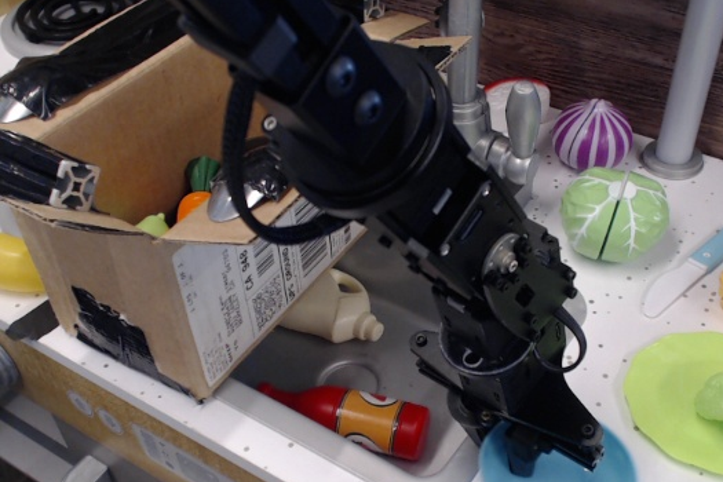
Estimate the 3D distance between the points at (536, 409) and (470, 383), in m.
0.031
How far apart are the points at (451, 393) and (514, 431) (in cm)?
3.6
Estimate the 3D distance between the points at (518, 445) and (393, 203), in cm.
19.8
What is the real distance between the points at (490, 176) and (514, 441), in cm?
16.6
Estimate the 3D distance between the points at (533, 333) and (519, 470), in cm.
11.7
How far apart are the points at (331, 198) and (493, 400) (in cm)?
16.9
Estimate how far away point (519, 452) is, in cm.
38.9
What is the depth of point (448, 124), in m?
0.210
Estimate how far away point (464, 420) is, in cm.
40.5
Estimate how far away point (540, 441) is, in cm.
38.2
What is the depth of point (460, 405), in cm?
39.6
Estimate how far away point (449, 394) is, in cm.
39.7
